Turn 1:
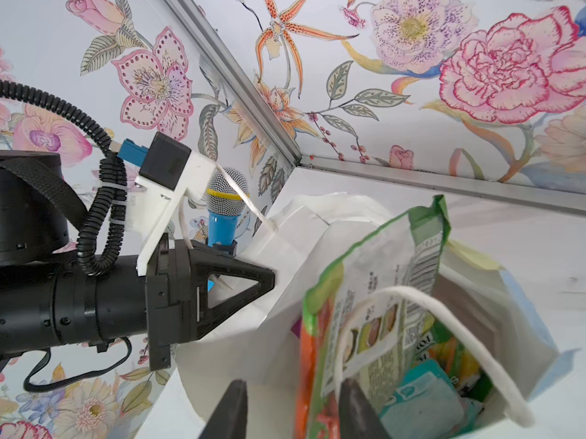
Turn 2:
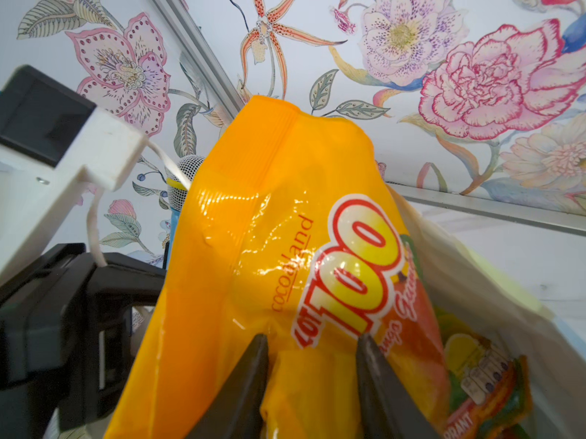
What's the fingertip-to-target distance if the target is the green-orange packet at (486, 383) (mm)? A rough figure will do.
From the fingertips, the distance to the green-orange packet at (486, 383) comes to 112 millimetres.
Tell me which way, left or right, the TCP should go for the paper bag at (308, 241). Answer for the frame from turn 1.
Aligning the TCP with the paper bag at (308, 241) requires a shift to the right.
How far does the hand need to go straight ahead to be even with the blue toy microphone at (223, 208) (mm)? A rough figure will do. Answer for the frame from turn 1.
The gripper's remaining advance to be level with the blue toy microphone at (223, 208) is 254 millimetres.
